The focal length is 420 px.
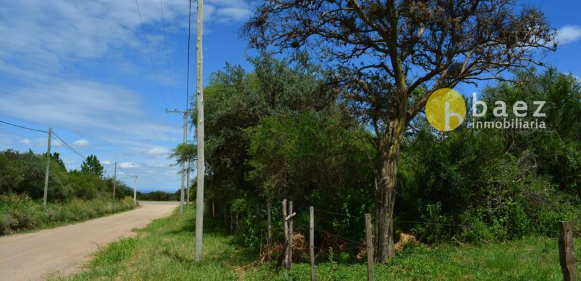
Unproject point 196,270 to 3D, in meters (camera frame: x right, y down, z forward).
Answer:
(-2.36, 3.24, 10.55)

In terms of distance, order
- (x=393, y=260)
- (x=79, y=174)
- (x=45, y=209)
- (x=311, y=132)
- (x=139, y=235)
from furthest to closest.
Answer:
(x=79, y=174) → (x=45, y=209) → (x=139, y=235) → (x=311, y=132) → (x=393, y=260)

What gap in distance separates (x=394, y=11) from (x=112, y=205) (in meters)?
46.0

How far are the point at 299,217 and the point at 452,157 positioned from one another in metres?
5.10

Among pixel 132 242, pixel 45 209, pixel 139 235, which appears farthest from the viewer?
pixel 45 209

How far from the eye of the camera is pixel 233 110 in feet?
61.0

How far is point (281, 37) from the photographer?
11242 mm

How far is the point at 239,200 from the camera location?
15.2 m

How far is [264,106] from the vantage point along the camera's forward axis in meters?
18.6

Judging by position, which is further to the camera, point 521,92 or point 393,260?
point 521,92

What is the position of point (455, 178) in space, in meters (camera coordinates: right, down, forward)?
(4.95, 1.13, 12.64)

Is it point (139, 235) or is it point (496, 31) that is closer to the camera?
point (496, 31)

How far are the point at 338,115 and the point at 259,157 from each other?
118 inches

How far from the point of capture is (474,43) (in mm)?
10562

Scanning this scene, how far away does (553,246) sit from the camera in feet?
35.3

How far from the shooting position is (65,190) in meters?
40.0

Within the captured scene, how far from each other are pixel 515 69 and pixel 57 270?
13.3 metres

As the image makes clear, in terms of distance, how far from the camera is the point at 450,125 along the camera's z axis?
14.4 meters

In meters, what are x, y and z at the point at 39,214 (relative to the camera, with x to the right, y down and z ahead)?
(-15.65, 4.59, 26.30)

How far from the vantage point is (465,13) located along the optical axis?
1066 cm

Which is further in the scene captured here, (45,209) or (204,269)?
(45,209)

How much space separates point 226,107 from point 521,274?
13.6m

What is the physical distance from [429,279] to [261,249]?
518cm
